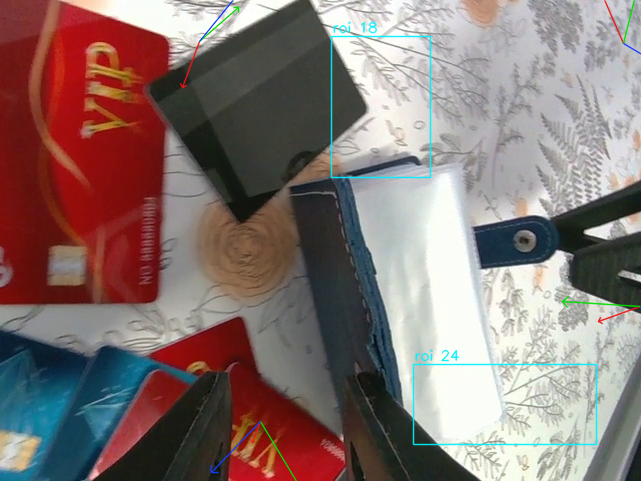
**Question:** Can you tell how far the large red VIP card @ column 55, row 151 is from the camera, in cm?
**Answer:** 11.3 centimeters

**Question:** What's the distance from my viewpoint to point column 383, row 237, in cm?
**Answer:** 14.4 centimeters

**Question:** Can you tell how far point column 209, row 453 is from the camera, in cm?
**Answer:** 7.3 centimeters

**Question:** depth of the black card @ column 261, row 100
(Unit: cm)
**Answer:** 15.7 centimeters

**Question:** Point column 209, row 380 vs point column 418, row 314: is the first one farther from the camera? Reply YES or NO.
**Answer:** NO

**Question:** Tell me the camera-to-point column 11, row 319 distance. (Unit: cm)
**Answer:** 10.5 centimeters

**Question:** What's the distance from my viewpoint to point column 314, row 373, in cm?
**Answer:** 16.7 centimeters

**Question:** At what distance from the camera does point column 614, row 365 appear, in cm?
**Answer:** 35.3 centimeters

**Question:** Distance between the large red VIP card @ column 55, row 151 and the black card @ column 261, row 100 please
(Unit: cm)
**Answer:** 7.3 centimeters

